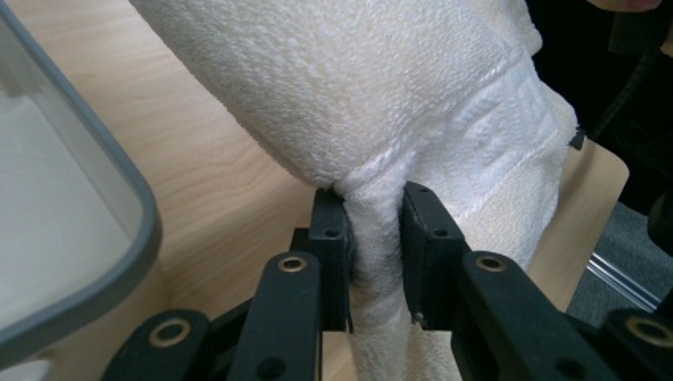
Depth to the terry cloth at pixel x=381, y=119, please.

9.6 centimetres

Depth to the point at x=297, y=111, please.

8.9 centimetres

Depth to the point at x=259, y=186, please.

26.5 centimetres

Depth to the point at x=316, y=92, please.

8.8 centimetres

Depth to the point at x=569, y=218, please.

30.8 centimetres

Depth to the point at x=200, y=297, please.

20.4 centimetres

